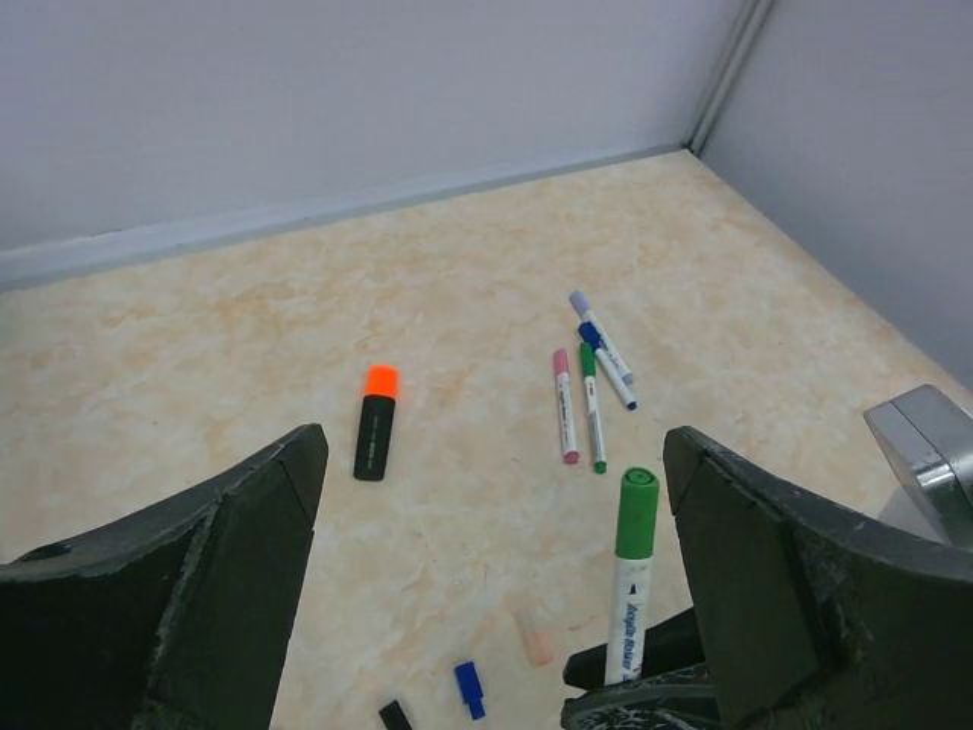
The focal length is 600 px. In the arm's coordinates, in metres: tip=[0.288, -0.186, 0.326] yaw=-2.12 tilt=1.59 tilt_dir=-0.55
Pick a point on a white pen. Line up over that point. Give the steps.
White pen: pixel (569, 441)
Where the gripper would land: (429, 711)
Gap right in the picture ≈ 0.104 m
Gap up in the picture ≈ 0.210 m
Picture right, in the arm's axes = (cos(yaw), sin(yaw)) = (cos(-2.12), sin(-2.12)) = (-0.522, -0.853)
Picture up, in the arm's axes = (-sin(yaw), cos(yaw)) = (0.853, -0.522)
Move = gap right × picture right + gap up × picture up = 0.104 × (-0.522, -0.853) + 0.210 × (0.853, -0.522) = (0.125, -0.198) m
Target = tip + move = (0.288, -0.186) + (0.125, -0.198) = (0.413, -0.384) m
Distance to move = √(0.125² + (-0.198)²) = 0.234 m
Lined up before moving (within 0.02 m)? 0.234 ≥ 0.02, so no
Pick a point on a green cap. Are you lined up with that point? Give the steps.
Green cap: pixel (640, 485)
Where the gripper would land: (429, 711)
Gap right in the picture ≈ 0.052 m
Gap up in the picture ≈ 0.014 m
Picture right, in the arm's axes = (cos(yaw), sin(yaw)) = (cos(-2.12), sin(-2.12)) = (-0.522, -0.853)
Picture up, in the arm's axes = (-sin(yaw), cos(yaw)) = (0.853, -0.522)
Move = gap right × picture right + gap up × picture up = 0.052 × (-0.522, -0.853) + 0.014 × (0.853, -0.522) = (-0.015, -0.052) m
Target = tip + move = (0.288, -0.186) + (-0.015, -0.052) = (0.273, -0.238) m
Distance to move = √((-0.015)² + (-0.052)²) = 0.054 m
Lined up (within 0.02 m)? 0.054 ≥ 0.02, so no
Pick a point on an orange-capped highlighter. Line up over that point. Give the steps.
Orange-capped highlighter: pixel (383, 376)
Where the gripper would land: (429, 711)
Gap right in the picture ≈ -0.061 m
Gap up in the picture ≈ 0.253 m
Picture right, in the arm's axes = (cos(yaw), sin(yaw)) = (cos(-2.12), sin(-2.12)) = (-0.522, -0.853)
Picture up, in the arm's axes = (-sin(yaw), cos(yaw)) = (0.853, -0.522)
Move = gap right × picture right + gap up × picture up = -0.061 × (-0.522, -0.853) + 0.253 × (0.853, -0.522) = (0.248, -0.080) m
Target = tip + move = (0.288, -0.186) + (0.248, -0.080) = (0.536, -0.266) m
Distance to move = √(0.248² + (-0.080)²) = 0.261 m
Lined up before moving (within 0.02 m)? 0.261 ≥ 0.02, so no
